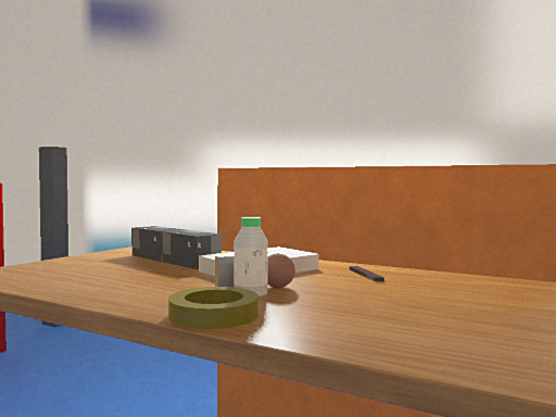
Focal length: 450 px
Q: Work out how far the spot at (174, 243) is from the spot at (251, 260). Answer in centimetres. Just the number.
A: 32
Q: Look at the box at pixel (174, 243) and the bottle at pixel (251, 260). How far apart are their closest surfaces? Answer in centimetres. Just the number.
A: 19
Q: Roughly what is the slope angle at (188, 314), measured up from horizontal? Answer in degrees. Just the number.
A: 90
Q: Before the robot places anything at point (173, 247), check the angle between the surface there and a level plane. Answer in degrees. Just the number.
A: 90
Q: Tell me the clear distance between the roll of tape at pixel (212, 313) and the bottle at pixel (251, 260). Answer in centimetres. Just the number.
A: 4
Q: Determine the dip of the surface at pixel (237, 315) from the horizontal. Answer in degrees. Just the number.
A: 90
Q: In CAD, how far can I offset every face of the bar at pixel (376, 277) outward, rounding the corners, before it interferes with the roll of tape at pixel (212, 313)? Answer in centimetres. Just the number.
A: 27
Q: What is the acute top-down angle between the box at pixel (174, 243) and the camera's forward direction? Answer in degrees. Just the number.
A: 48
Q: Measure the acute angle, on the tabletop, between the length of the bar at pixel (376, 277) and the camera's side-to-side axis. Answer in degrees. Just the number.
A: 76
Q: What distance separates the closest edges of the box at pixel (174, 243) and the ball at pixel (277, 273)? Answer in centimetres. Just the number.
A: 19
